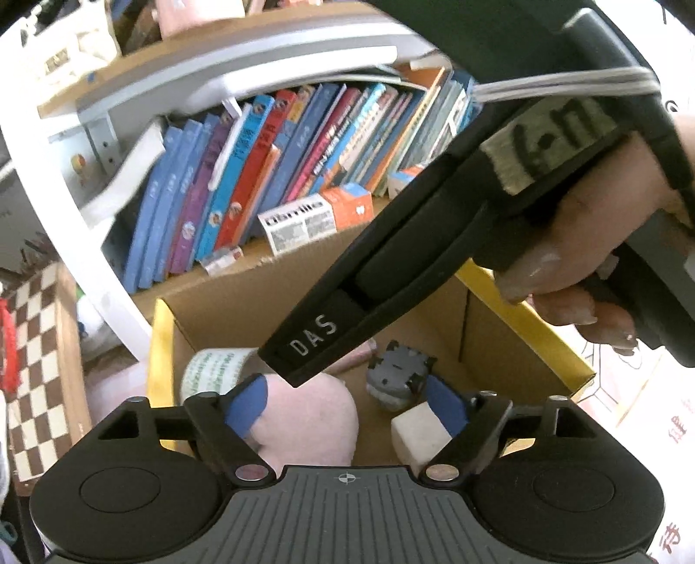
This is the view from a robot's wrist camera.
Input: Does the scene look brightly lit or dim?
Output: Brightly lit
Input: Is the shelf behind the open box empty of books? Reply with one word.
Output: No
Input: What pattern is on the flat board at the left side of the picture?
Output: It has a checkered pattern of dark brown and pale squares.
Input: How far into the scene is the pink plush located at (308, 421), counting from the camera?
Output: 19.8 centimetres
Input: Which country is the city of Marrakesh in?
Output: Marrakesh is in Morocco.
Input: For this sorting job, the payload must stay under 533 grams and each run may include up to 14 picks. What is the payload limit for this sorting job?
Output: Under 533 grams
